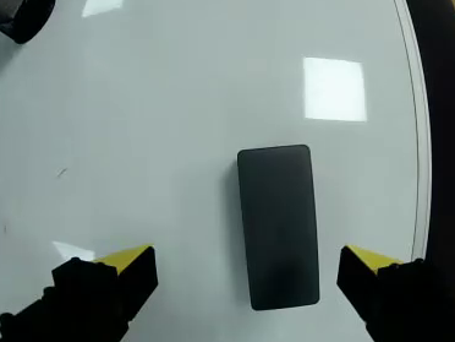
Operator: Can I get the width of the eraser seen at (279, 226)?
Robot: 1.8 inches
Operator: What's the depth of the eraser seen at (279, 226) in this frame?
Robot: 6.0 inches
